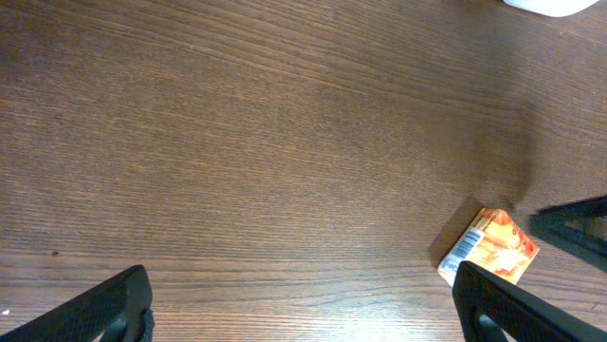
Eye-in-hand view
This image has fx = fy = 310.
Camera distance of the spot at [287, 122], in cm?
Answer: 23.1 cm.
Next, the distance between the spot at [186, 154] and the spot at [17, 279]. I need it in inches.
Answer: 4.9 in.
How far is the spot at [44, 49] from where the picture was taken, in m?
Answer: 0.190 m.
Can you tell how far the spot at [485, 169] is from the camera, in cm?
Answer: 28.0 cm.
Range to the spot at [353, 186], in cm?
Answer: 24.5 cm.
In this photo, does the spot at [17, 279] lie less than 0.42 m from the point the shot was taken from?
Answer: Yes.
